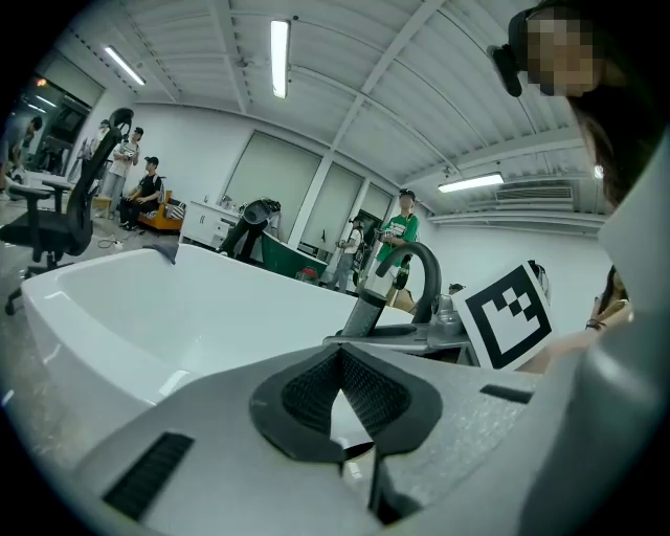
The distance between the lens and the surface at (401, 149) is 2274 mm.
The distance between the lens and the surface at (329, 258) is 3410 mm.
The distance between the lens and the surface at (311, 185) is 2912 mm.
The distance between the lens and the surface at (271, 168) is 2695 mm.
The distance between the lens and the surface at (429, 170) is 2362 mm.
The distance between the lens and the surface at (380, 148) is 2486 mm.
